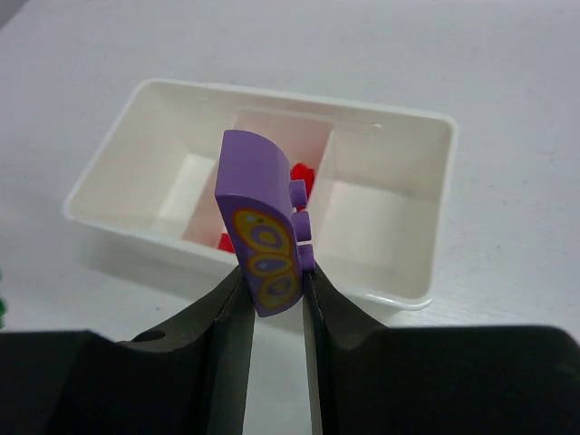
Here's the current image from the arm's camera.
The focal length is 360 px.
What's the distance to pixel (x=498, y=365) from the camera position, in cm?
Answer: 3.1 centimeters
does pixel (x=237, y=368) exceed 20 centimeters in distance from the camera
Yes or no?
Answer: no
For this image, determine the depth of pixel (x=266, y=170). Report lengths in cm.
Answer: 10.4 centimeters
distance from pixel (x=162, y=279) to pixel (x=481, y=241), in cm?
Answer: 28.2 centimeters
